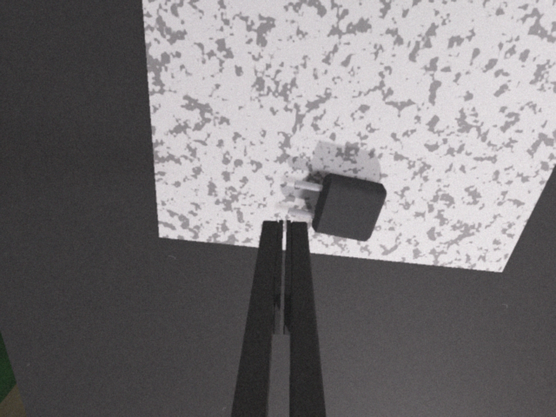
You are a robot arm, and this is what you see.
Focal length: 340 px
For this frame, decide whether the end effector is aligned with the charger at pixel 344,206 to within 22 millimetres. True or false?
False
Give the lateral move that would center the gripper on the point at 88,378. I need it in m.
Left: 0.176 metres
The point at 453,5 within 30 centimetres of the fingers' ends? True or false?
True
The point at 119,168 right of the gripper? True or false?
False
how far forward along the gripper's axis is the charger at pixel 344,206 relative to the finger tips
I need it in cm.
7.0 centimetres
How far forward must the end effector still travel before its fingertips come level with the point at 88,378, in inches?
3.6 inches
